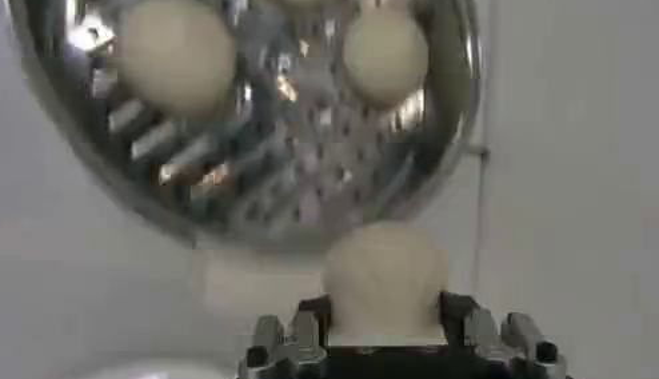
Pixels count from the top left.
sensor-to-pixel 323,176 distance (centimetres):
34.9
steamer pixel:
431,178
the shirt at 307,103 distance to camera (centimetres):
not in the image
